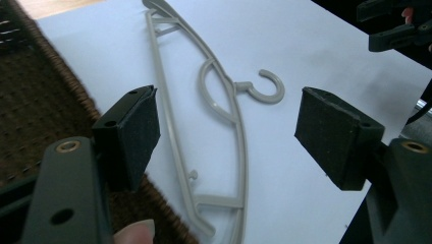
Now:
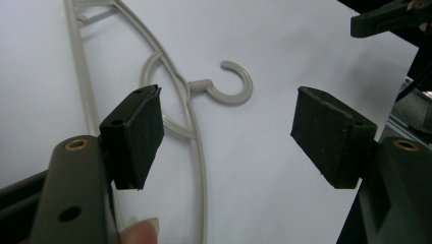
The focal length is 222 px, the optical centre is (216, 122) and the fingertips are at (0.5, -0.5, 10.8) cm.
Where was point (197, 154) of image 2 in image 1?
[241, 135]
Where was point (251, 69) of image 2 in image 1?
[283, 77]
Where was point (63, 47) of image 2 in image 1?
[144, 50]
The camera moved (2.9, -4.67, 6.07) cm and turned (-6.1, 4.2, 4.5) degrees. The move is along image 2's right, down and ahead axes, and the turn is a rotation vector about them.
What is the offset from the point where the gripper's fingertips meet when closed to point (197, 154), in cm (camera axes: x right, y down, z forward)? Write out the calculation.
Match in image 1: (241, 135)
Lens distortion: small
With the camera's turn undone = (241, 135) rotated by (6.1, -4.2, -4.5) degrees = (225, 110)
Parallax in y = 110 - 154 = -44 px
Pixels from centre = 110 - 122 = -12 px
Depth = (focal length * move down - pixels from centre * move ahead) / parallax = (222 * (-4.67) - (-12) * 6.07) / (-44) = (-1036.74 - (-72.84)) / (-44) = -963.9 / (-44) = 21.9 cm
Right of the camera = (x - centre x) * depth / focal length = (197 - 216) * 21.9 / 222 = -1.9 cm
Down from the camera = (y - centre y) * depth / focal length = (154 - 122) * 21.9 / 222 = 3.2 cm
Offset = (right, down, depth) - fingertips = (-1.9, 3.2, 21.9) - (0.5, -0.5, 10.8) = (-2.4, 3.7, 11.1) cm
Between the fingers? no
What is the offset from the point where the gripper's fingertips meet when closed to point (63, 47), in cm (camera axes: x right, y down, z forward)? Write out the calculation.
Match in image 1: (144, 50)
Lens distortion: small
With the camera's turn undone = (144, 50) rotated by (6.1, -4.2, -4.5) degrees = (115, 27)
Parallax in x = 115 - 63 = 52 px
Pixels from centre = 115 - 216 = -101 px
Depth = (focal length * move right - pixels from centre * move ahead) / parallax = (222 * 2.9 - (-101) * 6.07) / 52 = (643.8 - (-613.07)) / 52 = 1256.87 / 52 = 24.2 cm
Right of the camera ≈ -16.8 cm
Down from the camera ≈ -8.3 cm
Offset = (right, down, depth) - fingertips = (-16.8, -8.3, 24.2) - (0.5, -0.5, 10.8) = (-17.3, -7.8, 13.4) cm
Between the fingers? no
